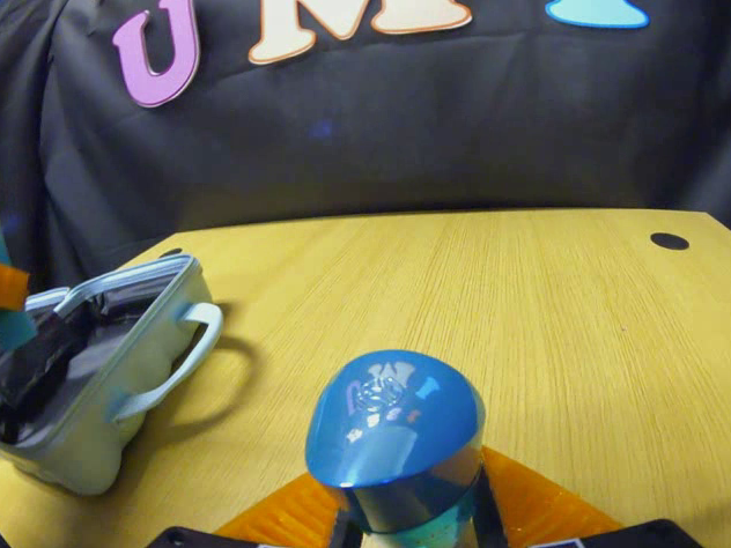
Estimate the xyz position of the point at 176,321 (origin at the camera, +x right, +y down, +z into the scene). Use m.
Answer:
(-0.194, 0.051, 0.342)

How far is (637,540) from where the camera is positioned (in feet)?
0.146

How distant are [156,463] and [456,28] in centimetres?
70.0

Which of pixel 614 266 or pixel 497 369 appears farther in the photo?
pixel 614 266

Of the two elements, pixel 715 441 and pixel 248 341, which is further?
pixel 248 341

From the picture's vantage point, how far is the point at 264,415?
259 millimetres

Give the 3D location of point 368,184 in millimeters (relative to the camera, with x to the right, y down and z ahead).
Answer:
(2, -173, 620)

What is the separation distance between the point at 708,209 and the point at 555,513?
2.351ft

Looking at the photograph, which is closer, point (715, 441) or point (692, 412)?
point (715, 441)

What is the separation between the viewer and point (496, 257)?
1.393 ft

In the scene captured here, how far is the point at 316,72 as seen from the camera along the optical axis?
534mm

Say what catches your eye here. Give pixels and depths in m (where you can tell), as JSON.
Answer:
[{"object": "blue-capped bottle", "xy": [398, 435], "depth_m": 0.076}, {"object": "suitcase", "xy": [80, 389]}]

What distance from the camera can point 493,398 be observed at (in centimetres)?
23.1

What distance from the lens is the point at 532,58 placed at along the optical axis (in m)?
0.436

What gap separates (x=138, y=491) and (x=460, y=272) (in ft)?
1.315

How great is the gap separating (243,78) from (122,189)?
454mm

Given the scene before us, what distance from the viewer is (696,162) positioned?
42.6 cm

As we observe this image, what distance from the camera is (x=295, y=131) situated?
597 mm
